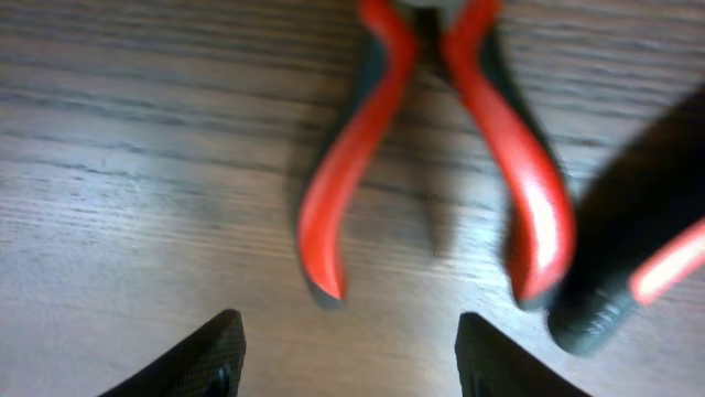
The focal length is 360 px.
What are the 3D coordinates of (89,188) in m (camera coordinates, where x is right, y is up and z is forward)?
(-0.080, 0.003, 0.109)

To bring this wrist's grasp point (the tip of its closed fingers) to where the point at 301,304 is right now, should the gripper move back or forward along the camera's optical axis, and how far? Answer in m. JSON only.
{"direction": "forward", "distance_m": 0.032}

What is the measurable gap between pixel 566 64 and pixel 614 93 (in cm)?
1.3

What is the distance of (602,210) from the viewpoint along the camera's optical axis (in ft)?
0.298

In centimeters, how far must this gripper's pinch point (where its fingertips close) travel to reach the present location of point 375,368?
5.9

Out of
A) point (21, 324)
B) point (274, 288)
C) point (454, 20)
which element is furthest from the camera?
point (21, 324)

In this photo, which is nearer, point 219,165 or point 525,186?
point 525,186

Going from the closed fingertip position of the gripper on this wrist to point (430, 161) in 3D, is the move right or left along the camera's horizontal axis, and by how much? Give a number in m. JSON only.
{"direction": "right", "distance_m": 0.020}

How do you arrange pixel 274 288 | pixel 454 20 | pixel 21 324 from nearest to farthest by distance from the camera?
pixel 454 20, pixel 274 288, pixel 21 324

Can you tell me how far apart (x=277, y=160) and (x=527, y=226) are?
2.54 inches

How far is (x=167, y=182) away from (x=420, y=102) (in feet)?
0.245

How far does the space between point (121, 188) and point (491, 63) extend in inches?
4.18

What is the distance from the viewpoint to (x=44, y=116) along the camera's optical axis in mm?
97

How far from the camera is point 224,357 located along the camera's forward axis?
0.081 m

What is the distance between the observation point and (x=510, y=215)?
9.5cm

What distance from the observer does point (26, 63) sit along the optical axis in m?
0.089

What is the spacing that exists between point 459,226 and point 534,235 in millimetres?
21

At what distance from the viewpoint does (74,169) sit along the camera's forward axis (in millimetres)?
106

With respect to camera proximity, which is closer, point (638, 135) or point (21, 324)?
point (638, 135)

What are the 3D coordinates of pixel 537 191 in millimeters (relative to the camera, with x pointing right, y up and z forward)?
(41, 1, 77)

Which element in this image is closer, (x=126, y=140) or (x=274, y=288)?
(x=126, y=140)

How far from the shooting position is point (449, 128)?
84 millimetres

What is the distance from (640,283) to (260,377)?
0.471ft

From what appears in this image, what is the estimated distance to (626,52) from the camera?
0.233 feet

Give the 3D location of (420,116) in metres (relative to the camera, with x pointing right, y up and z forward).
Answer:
(0.017, 0.019, 0.084)

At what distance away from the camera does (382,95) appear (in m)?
0.071

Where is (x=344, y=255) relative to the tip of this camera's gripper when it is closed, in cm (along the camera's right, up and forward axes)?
(-0.1, 1.7, 1.6)
